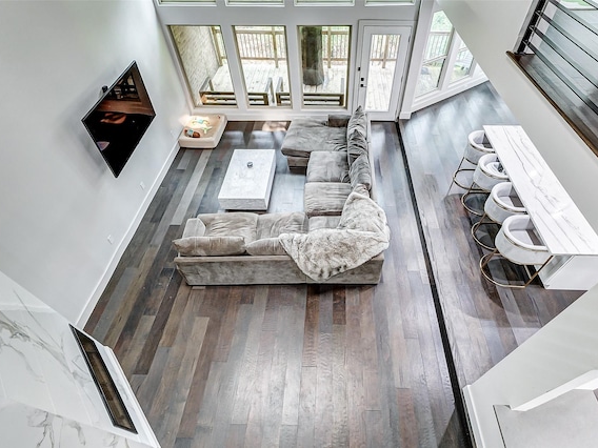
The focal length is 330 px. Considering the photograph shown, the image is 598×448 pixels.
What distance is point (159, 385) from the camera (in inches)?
128

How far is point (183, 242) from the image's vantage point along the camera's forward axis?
140 inches

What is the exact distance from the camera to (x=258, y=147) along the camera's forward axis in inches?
232

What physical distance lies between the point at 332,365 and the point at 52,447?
8.34ft

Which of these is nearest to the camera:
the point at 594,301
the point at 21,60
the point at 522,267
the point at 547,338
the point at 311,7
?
the point at 594,301

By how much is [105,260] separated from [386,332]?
3381 millimetres

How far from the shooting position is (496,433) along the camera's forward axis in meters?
2.44

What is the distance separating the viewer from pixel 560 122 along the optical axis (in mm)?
1889

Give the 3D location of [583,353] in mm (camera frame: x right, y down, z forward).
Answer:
(1411, 644, 1635)

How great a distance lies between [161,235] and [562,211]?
15.4 feet

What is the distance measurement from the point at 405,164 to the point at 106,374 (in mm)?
4724

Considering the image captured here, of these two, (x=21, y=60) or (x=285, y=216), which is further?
(x=285, y=216)

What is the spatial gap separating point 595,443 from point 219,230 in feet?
12.3

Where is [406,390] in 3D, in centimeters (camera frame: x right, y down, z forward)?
(101, 156, 311)

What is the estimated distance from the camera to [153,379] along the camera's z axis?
129 inches

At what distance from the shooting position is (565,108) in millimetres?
1901

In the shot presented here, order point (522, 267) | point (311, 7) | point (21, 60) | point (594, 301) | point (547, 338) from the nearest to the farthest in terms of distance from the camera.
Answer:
point (594, 301)
point (547, 338)
point (21, 60)
point (522, 267)
point (311, 7)

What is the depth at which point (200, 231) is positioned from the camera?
159 inches

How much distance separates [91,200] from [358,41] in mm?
4484

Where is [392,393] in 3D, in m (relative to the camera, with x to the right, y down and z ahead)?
(0.87, 1.58, 3.10)

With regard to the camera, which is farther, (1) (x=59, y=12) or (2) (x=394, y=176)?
(2) (x=394, y=176)

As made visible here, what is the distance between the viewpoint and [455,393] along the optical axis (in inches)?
121

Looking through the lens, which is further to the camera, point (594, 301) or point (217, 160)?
point (217, 160)
